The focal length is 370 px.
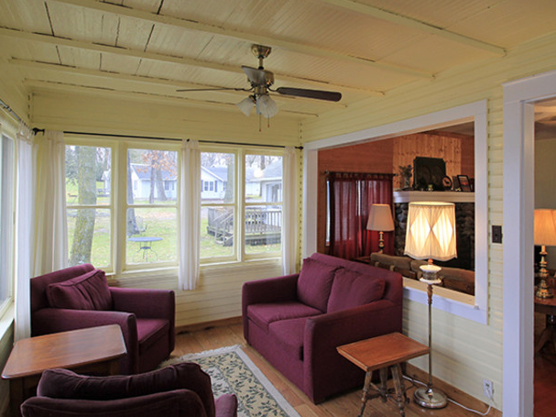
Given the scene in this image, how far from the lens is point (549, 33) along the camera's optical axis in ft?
7.56

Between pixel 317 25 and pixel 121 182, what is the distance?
2.84 meters

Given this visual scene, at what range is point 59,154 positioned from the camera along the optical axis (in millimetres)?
3694

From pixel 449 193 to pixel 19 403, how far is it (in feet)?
18.5

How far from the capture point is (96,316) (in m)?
2.93

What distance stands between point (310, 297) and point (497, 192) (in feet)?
6.78

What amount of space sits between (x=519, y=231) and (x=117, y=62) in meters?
3.18

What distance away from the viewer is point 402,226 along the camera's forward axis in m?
5.60

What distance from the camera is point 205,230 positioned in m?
4.57

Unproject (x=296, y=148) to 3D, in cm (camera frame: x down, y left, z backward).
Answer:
(-81, -25, -498)

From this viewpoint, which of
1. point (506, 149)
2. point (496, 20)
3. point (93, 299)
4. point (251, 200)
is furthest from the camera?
point (251, 200)

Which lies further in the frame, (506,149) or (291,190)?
(291,190)

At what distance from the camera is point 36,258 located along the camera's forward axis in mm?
3574

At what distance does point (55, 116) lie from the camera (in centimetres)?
372

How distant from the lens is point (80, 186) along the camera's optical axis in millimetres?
3949

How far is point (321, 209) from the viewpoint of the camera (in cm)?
513

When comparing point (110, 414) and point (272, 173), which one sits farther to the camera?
point (272, 173)

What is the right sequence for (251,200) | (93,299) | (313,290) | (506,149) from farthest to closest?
(251,200) → (313,290) → (93,299) → (506,149)

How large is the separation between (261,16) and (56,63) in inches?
72.6

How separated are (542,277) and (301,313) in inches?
89.1

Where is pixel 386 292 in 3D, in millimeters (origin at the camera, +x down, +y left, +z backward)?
(752, -967, -3340)

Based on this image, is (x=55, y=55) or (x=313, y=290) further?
(x=313, y=290)

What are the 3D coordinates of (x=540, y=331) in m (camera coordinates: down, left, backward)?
(1.28, -2.74, -3.91)
